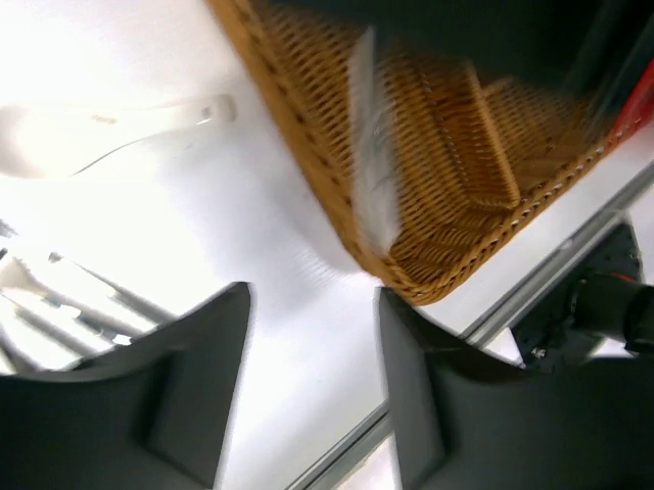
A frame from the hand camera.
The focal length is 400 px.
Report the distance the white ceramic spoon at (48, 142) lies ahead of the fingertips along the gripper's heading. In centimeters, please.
Around 9.9 cm to go.
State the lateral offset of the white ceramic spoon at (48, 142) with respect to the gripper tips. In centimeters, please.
Around 14.6 cm to the left.
